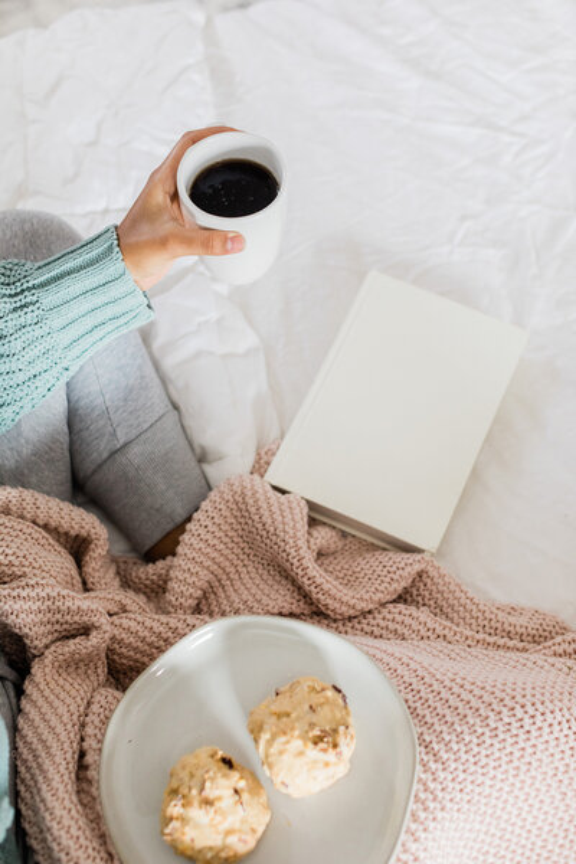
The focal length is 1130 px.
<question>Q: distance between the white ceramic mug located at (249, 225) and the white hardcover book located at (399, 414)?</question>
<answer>29.8cm.</answer>
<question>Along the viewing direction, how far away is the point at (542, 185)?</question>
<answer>118.5cm.</answer>
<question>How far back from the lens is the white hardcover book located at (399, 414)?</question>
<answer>106.1cm.</answer>
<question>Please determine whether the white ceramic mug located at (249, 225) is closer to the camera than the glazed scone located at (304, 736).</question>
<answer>No.</answer>
